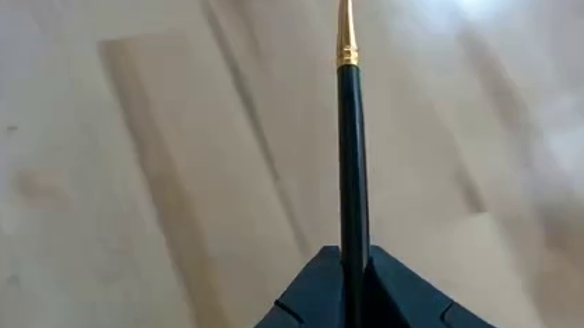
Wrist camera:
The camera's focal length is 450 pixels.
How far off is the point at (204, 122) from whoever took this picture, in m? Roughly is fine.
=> It's roughly 0.17 m from the lens.
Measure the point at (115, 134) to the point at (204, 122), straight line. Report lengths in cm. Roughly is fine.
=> It comes to 3 cm.
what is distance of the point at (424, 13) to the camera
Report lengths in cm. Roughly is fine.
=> Its depth is about 23 cm.
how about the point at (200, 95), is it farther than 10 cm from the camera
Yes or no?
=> yes
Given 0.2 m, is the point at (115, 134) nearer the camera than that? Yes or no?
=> yes
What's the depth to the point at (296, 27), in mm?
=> 202 mm.
